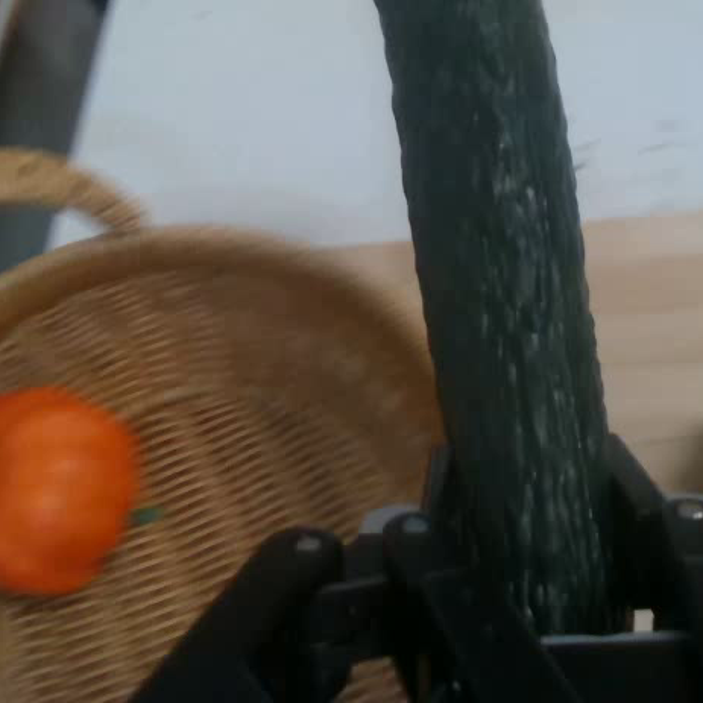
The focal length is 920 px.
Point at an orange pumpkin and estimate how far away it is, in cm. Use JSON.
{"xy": [43, 476], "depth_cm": 34.2}
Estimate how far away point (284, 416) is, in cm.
38.9
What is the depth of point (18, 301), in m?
0.383
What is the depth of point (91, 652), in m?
0.372
